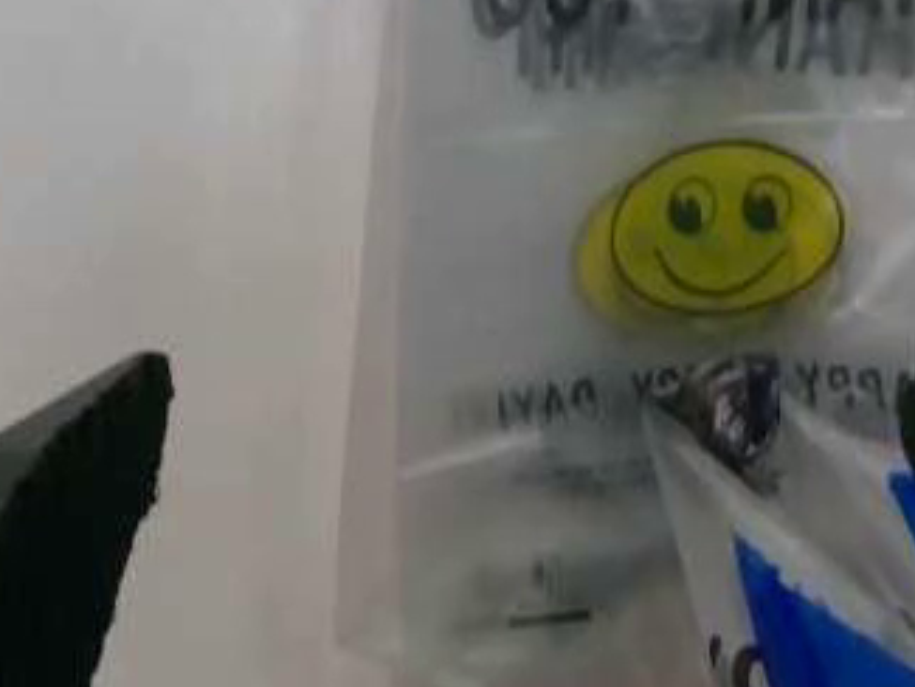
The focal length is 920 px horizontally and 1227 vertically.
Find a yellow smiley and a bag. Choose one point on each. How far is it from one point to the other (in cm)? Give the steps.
Yellow smiley: at (719, 232), depth: about 42.0 cm
Bag: at (755, 57), depth: about 40.6 cm
Offset in the image plane: about 5.8 cm
Depth offset = 42.0 - 40.6 = 1.4 cm
Total distance = sqrt(offset in the image plane^2 + depth offset^2) = sqrt(5.8^2 + 1.4^2) = 6.0 cm
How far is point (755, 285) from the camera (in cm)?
42.4
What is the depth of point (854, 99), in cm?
40.7
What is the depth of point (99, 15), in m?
0.379
